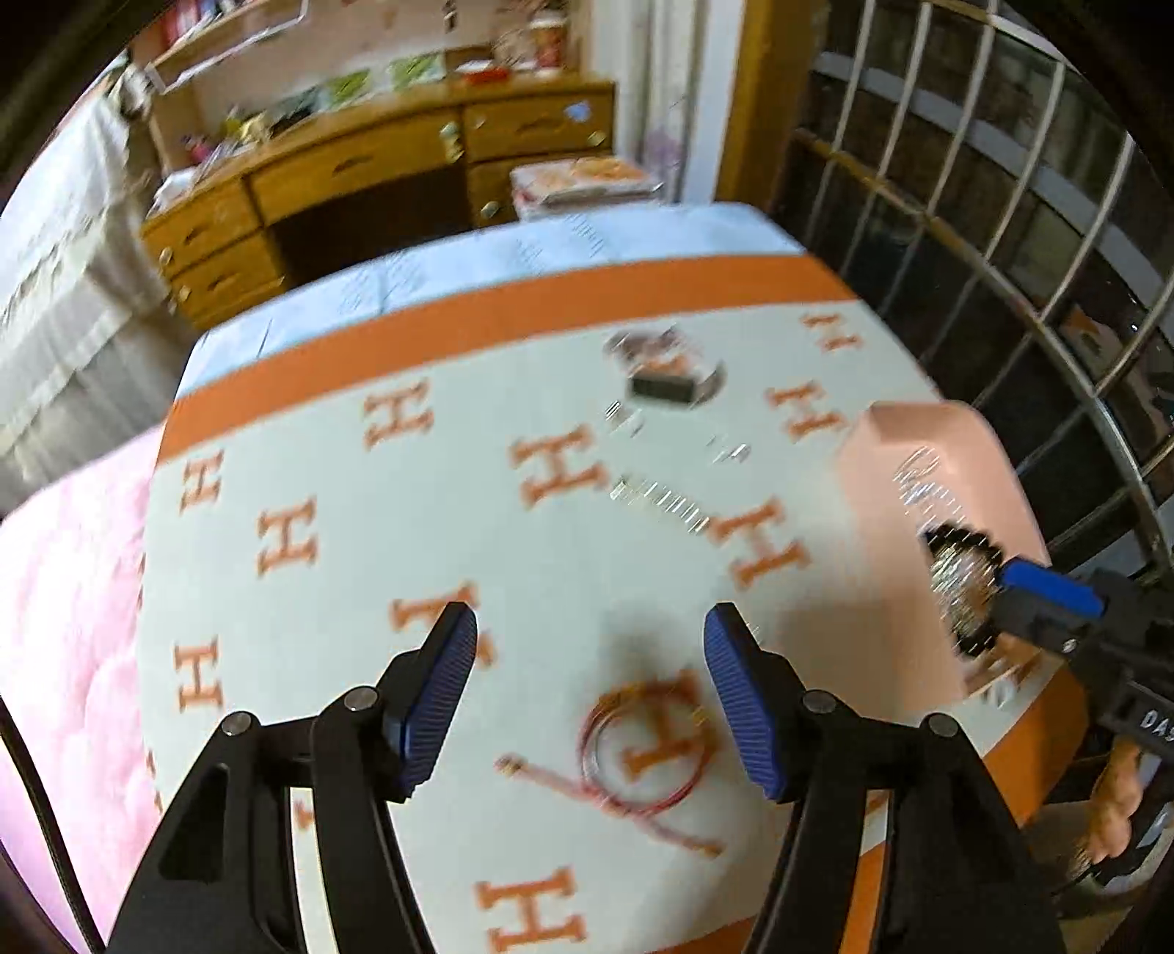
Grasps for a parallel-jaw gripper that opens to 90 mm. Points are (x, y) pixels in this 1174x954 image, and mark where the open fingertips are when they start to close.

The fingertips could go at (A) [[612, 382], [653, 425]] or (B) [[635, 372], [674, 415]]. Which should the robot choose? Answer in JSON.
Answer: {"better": "B", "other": "slips"}

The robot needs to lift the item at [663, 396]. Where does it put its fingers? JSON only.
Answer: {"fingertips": [[606, 376], [728, 406]]}

